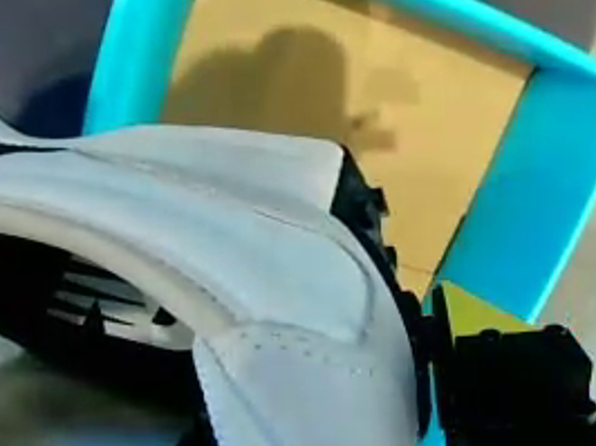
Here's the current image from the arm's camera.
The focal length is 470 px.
The estimated depth of the open shoebox near (561, 169) from the camera is 28.4 cm.
Relative to the camera, point (384, 16) sits at a depth of 33.4 cm.
The straight-line distance between the open shoebox near (561, 169) and point (77, 75) is 39.4 cm.
Point (433, 261) lies at roughly 42.5 cm from the camera.
